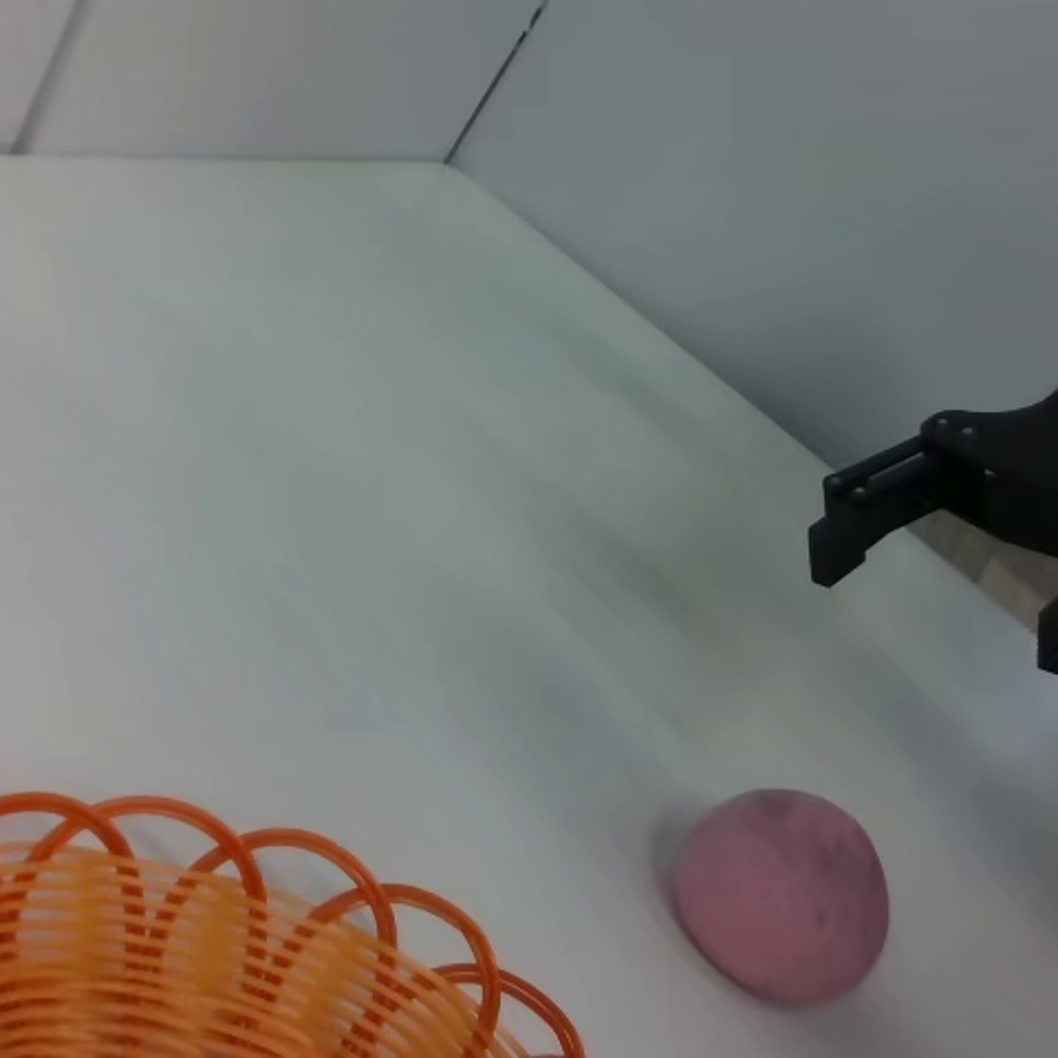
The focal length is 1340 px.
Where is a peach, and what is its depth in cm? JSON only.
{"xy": [781, 895], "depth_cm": 40.3}
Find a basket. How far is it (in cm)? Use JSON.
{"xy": [124, 937], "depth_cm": 28.6}
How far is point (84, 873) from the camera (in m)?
0.286
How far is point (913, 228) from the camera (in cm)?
76.8
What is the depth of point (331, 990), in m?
0.301
